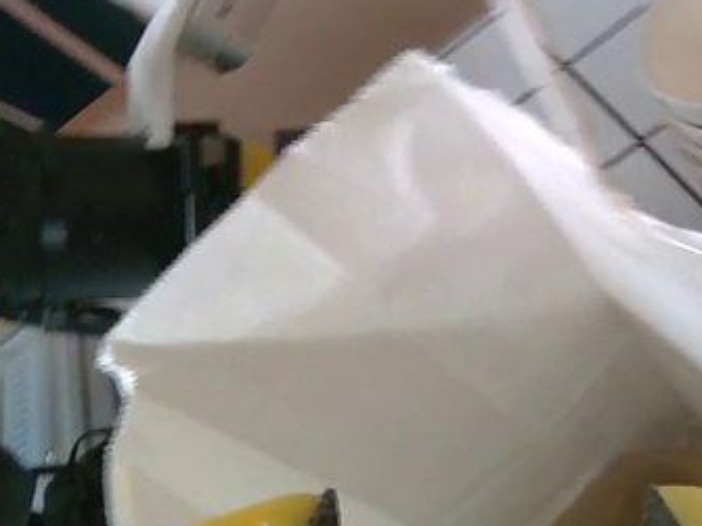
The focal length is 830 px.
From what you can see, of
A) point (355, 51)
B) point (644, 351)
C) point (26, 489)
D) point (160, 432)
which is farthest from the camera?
point (355, 51)

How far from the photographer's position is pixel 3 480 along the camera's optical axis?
1.612 ft

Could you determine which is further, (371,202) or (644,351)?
(644,351)

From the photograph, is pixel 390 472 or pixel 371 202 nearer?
pixel 371 202

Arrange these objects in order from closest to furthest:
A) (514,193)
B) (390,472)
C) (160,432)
(160,432), (514,193), (390,472)

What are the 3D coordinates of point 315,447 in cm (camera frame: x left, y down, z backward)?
(1.0, 5.4, -25.0)

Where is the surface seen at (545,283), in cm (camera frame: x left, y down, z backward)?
(-6.3, 0.7, -26.1)

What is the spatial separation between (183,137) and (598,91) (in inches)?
13.32

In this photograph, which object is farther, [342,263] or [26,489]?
[26,489]

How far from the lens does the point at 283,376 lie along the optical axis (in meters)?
0.231

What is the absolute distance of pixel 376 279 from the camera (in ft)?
0.759

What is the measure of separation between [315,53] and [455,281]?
1.646 feet

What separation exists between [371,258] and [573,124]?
34.1cm

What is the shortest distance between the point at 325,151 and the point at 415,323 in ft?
0.205

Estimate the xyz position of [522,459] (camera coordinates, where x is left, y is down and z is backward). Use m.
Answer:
(-0.066, 0.076, -0.314)

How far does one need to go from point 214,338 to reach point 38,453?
515mm

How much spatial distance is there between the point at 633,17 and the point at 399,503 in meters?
0.406

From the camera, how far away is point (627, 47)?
0.538 metres

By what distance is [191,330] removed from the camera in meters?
0.214

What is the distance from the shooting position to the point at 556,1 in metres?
0.605

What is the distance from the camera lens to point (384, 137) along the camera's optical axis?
8.34 inches

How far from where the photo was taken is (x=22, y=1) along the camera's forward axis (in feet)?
2.048

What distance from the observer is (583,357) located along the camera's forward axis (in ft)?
0.962
